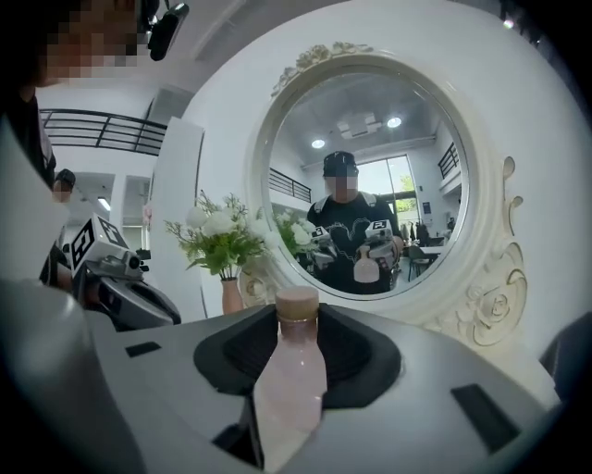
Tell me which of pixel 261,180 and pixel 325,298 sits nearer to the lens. pixel 325,298
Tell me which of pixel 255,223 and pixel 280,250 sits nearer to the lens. pixel 255,223
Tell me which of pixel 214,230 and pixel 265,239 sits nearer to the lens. pixel 214,230
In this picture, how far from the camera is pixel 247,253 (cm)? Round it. 30 centimeters
